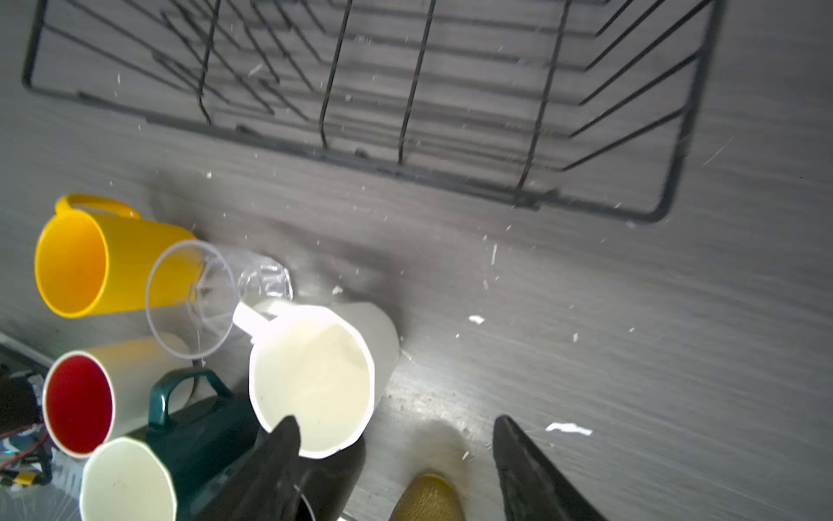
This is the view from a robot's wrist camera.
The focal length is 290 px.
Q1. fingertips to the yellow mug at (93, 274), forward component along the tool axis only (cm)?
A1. about 16 cm

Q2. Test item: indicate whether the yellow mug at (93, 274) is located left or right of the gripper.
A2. left

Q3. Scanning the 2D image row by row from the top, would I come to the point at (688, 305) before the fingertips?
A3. yes

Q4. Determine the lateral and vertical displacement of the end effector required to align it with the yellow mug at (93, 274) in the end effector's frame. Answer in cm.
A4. left by 28 cm, down by 4 cm

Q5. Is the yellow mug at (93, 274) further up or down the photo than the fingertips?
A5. up

